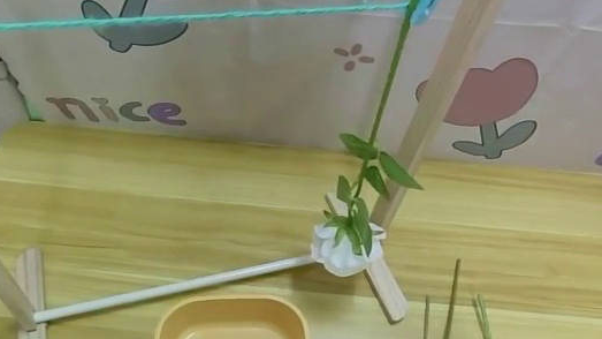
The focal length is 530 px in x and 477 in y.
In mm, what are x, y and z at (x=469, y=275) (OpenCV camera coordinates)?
(219, 154, 694)

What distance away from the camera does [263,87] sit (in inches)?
27.72

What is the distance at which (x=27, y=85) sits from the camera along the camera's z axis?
0.735m

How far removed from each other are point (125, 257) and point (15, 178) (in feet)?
0.724

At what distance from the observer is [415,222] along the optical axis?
75.5 cm

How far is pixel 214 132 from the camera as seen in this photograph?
811mm

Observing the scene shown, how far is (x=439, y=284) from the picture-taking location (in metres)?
0.689

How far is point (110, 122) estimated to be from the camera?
80.5 cm

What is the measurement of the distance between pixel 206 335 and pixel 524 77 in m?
0.521

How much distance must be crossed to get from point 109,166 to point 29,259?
7.43 inches

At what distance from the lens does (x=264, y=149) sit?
2.736ft

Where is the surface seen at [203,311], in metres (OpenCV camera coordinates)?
(-0.110, 0.176, 0.578)

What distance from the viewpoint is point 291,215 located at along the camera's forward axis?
2.460 feet

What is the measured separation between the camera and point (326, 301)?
0.651 m

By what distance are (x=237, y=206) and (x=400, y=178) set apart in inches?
12.78

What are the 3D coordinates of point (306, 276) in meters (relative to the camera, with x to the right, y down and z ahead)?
(0.007, 0.154, 0.679)
